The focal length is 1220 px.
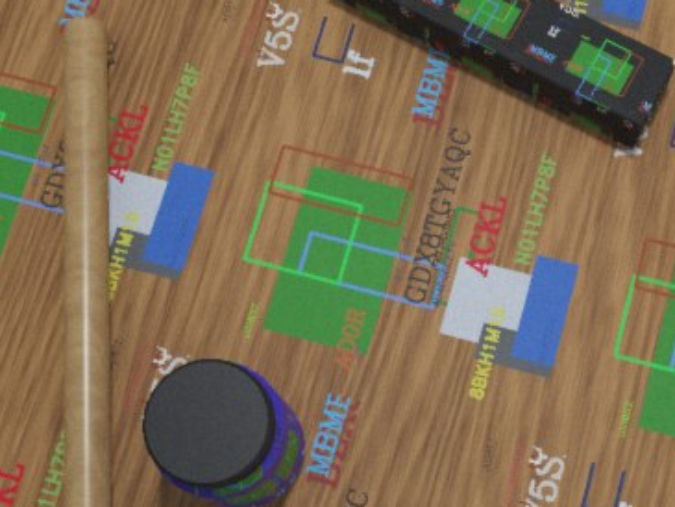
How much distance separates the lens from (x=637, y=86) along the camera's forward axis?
694 mm

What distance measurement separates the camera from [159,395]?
0.597 meters

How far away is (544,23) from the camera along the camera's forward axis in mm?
710

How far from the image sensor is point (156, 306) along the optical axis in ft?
2.376

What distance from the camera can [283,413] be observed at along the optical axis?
61.4cm

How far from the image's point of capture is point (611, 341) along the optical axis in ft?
2.267

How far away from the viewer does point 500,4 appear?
71.6cm

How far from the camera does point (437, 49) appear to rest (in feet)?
2.458

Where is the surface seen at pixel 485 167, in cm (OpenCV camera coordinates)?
(8.8, -5.1, 72.8)

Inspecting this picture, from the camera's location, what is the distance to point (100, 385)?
693 millimetres
